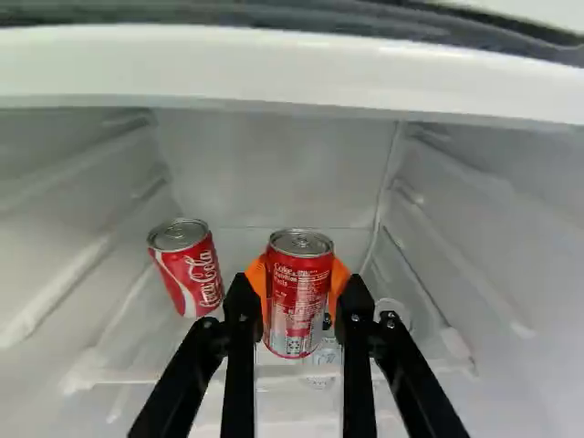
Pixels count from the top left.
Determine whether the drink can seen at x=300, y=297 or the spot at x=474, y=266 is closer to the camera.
drink can seen at x=300, y=297
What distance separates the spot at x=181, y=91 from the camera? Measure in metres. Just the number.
0.062
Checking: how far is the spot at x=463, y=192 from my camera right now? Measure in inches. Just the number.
9.3
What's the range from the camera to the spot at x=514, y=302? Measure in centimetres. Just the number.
18.2
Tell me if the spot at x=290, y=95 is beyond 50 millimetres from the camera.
Yes
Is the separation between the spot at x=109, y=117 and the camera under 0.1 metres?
No
